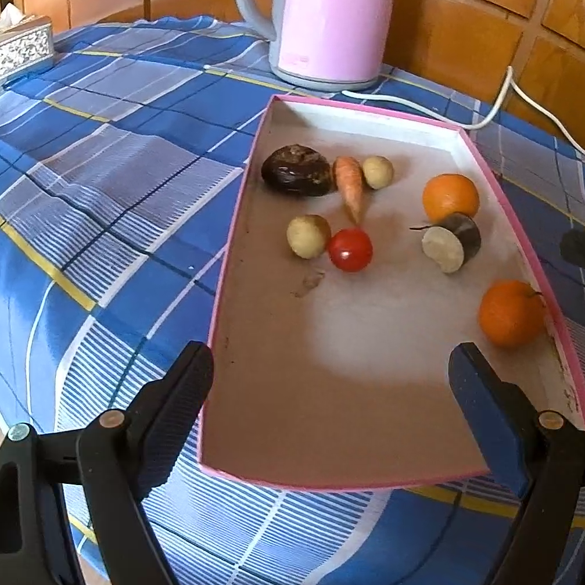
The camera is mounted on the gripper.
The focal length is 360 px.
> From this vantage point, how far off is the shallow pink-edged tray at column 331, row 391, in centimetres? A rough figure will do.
Somewhere near 16 centimetres.
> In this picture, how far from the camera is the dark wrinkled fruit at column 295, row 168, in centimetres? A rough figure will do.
The dark wrinkled fruit at column 295, row 168 sits about 24 centimetres away.
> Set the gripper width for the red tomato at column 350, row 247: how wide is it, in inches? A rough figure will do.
Probably around 1 inch.
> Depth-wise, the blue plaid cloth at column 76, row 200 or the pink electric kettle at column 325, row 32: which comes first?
The closer one is the blue plaid cloth.
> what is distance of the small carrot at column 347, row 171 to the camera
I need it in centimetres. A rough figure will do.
I'd estimate 25 centimetres.
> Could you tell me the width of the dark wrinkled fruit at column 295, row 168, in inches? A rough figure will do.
roughly 2 inches
